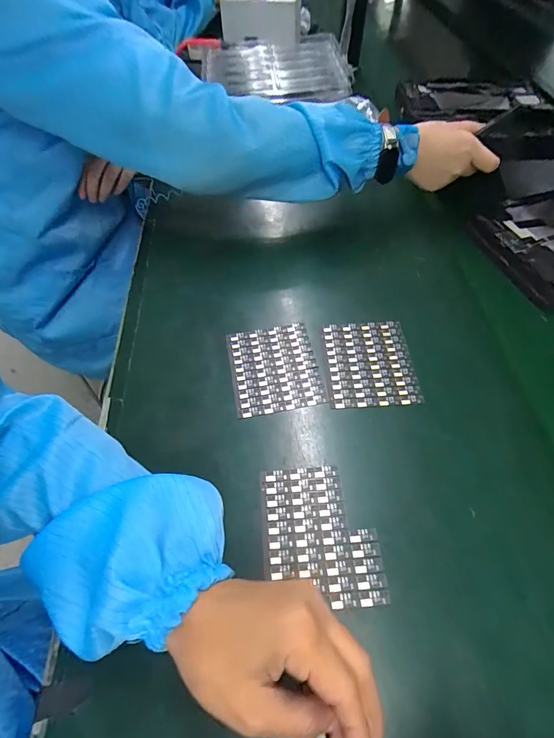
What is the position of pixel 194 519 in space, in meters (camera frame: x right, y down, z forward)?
(-0.055, 0.100, 0.257)

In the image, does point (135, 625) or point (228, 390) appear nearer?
point (135, 625)

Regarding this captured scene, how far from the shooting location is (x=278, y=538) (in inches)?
11.34

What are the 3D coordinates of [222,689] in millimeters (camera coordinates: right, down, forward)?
(-27, 161, 194)

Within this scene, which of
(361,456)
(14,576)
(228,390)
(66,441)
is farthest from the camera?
(14,576)

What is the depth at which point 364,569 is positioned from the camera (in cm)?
27.5

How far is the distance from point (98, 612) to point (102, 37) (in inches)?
20.51

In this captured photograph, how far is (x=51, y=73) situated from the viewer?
1.441ft

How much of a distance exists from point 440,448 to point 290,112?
373 mm

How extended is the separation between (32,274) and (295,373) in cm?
48.9

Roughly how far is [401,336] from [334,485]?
0.562 ft

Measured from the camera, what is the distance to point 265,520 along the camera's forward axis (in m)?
0.29

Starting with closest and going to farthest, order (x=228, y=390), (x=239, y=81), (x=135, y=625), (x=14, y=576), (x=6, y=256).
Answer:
(x=135, y=625) < (x=228, y=390) < (x=14, y=576) < (x=6, y=256) < (x=239, y=81)

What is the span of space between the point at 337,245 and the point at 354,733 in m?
0.50

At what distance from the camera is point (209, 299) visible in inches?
17.61

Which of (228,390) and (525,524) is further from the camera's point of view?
(228,390)

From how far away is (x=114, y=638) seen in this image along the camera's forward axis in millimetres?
215

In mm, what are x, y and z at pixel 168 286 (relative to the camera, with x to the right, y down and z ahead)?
(-126, -96, 449)

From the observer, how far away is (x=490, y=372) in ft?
1.16

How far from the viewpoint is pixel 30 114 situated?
1.540ft

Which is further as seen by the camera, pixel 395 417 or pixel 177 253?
pixel 177 253

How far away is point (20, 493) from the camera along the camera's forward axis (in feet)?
0.83

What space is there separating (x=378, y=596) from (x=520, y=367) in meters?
0.24
